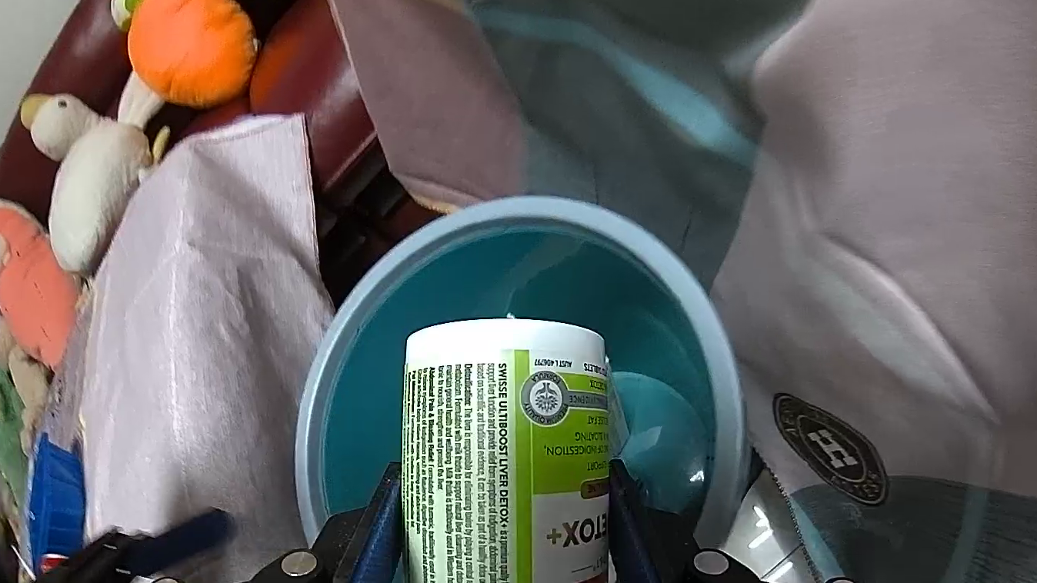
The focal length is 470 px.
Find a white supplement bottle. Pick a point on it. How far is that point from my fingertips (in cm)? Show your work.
Where the fingertips would meet: pixel (511, 485), depth ≈ 12.9 cm
White supplement bottle: pixel (502, 499), depth ≈ 8.9 cm
Ahead = object depth − fingertip depth = 8.9 − 12.9 = -4.0 cm
Right of the fingertips ≈ -0.2 cm
Down from the fingertips ≈ -0.8 cm
Straight-line distance = √(ahead² + right² + down²) = √((-4.0)² + (-0.2)² + (-0.8)²) = 4.1 cm
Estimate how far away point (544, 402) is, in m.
0.094
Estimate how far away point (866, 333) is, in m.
0.106
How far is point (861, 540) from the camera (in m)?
0.202
